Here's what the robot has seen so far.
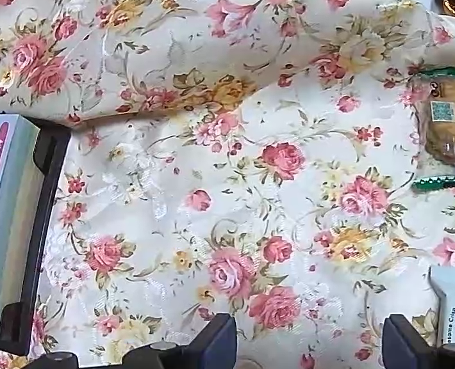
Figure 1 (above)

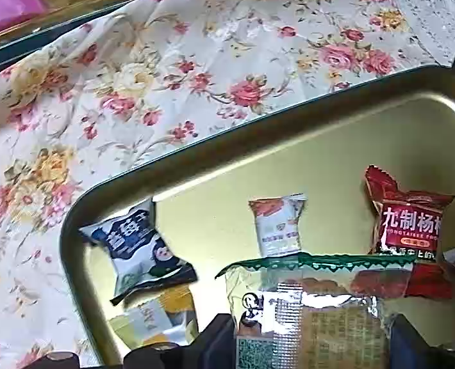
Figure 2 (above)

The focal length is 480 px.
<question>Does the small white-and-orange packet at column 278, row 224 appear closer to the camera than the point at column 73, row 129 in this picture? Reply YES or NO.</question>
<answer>YES.</answer>
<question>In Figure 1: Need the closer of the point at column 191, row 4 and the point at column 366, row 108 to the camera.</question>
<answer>The point at column 191, row 4 is closer to the camera.</answer>
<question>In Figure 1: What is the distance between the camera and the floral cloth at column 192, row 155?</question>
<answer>30.8 centimetres or so.</answer>
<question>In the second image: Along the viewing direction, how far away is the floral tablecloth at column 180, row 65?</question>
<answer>Looks like 35.8 centimetres.</answer>
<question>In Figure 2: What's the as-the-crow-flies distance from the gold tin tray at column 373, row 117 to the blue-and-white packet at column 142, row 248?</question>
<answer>About 19.1 centimetres.</answer>
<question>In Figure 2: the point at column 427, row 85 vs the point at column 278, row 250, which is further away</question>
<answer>I'd go with the point at column 427, row 85.</answer>
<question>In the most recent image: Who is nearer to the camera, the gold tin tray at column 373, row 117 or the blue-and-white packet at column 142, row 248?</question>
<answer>The blue-and-white packet is closer to the camera.</answer>
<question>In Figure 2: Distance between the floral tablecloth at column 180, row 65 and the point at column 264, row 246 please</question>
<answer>I'd say 15.9 centimetres.</answer>
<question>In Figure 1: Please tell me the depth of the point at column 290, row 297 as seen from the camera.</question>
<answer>It's 27.2 centimetres away.</answer>
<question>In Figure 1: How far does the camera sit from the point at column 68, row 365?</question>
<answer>About 8.8 centimetres from the camera.</answer>
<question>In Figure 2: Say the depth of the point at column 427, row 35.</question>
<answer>38.1 centimetres.</answer>
